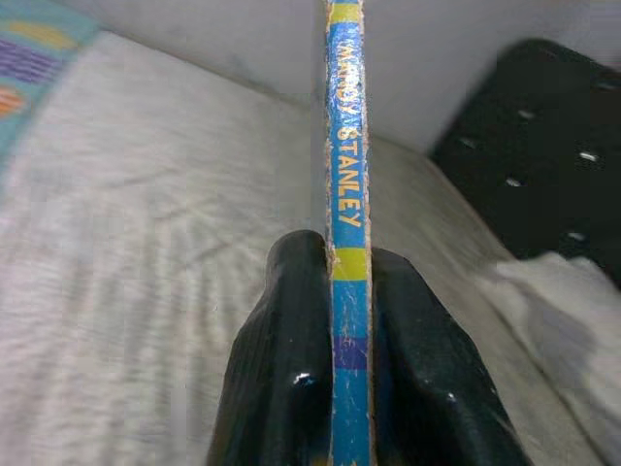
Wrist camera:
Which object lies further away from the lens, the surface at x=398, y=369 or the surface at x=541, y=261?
surface at x=541, y=261
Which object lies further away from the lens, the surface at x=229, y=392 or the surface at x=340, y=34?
surface at x=340, y=34
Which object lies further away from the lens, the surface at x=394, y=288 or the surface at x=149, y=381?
surface at x=149, y=381
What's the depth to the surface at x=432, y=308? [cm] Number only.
6.8
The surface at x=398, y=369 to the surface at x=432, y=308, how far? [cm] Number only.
1.3
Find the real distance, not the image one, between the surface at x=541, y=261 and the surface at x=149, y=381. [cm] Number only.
91.1
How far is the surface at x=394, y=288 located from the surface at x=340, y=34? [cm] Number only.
5.8
